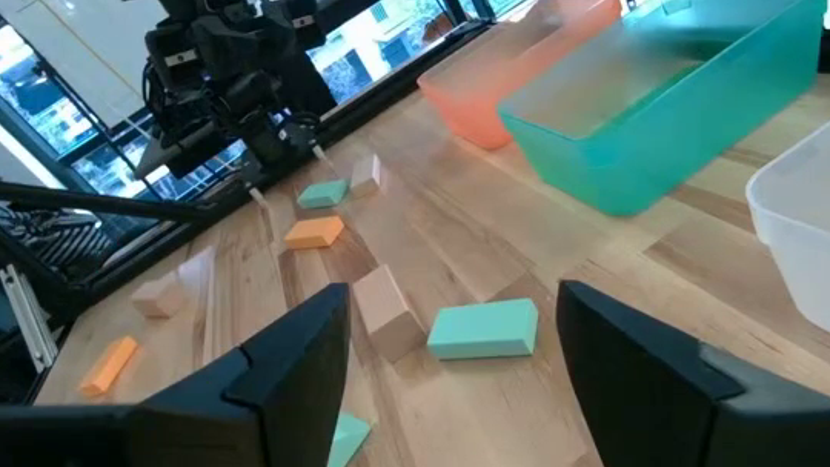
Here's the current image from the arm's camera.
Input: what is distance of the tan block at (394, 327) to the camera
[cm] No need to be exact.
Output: 31 centimeters, roughly.
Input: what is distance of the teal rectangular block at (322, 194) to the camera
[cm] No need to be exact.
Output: 58 centimeters, roughly.
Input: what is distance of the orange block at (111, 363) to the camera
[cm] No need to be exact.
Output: 50 centimeters, roughly.
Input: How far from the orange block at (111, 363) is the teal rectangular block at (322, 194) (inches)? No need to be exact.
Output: Roughly 11 inches.
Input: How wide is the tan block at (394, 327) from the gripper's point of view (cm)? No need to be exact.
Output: Maybe 3 centimeters.
